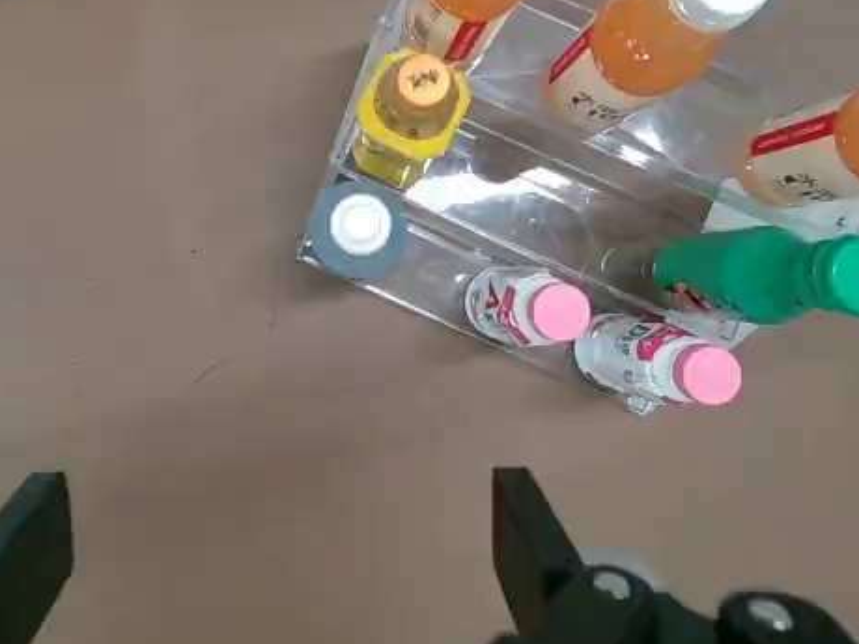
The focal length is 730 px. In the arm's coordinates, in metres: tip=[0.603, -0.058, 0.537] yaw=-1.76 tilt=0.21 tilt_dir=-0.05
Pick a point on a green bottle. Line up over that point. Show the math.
Green bottle: pixel (762, 275)
Spot straight below the gripper: (338, 330)
Offset right in the picture ≈ 0.272 m
Offset up in the picture ≈ 0.045 m
Picture right, in the arm's axes = (cos(yaw), sin(yaw)) = (cos(-1.76), sin(-1.76)) = (-0.188, -0.982)
Picture up, in the arm's axes = (-sin(yaw), cos(yaw)) = (0.982, -0.188)
Move = offset right * picture right + offset up * picture up = 0.272 * (-0.188, -0.982) + 0.045 * (0.982, -0.188) = (-0.007, -0.276) m
Goal = tip + move = (0.603, -0.058) + (-0.007, -0.276) = (0.596, -0.334) m
Length of the move = sqrt((-0.007)^2 + (-0.276)^2) = 0.276 m
Lined up to begin with (within 0.02 m)? 0.276 >= 0.02, so no
